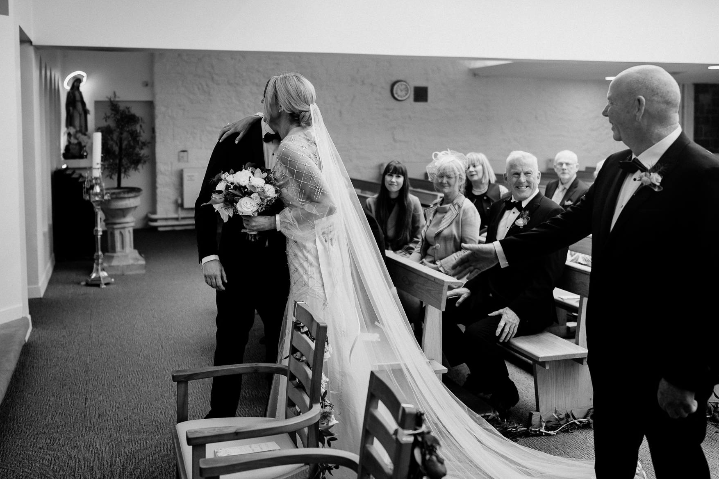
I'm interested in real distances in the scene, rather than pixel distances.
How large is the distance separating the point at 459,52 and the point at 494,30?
1.32 ft

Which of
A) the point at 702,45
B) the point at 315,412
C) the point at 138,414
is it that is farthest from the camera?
the point at 702,45

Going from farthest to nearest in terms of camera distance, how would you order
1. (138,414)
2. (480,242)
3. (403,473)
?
1. (480,242)
2. (138,414)
3. (403,473)

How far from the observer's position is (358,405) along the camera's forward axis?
2561mm

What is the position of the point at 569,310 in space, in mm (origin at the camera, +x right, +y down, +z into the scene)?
(1365, 462, 4419)

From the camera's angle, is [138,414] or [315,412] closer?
[315,412]

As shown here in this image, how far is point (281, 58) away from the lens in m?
11.1

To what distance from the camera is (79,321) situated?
5.34m

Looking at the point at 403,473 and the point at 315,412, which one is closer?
the point at 403,473

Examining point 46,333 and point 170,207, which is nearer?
point 46,333

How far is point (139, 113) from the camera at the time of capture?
1088 cm

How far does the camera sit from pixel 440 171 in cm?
439

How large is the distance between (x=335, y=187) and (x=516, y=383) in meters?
1.98

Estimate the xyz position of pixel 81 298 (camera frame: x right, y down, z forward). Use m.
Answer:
(-2.52, 0.54, 6.10)

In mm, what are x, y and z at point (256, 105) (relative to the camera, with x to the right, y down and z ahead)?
(-1682, -2195, 11014)

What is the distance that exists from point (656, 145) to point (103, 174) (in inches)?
387

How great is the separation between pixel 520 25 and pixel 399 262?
3403mm

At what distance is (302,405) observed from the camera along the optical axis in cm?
224

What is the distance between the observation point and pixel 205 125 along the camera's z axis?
1090cm

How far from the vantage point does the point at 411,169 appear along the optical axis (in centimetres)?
1205

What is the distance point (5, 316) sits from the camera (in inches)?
181

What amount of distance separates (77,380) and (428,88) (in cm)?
914

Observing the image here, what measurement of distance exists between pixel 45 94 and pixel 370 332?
5876 millimetres
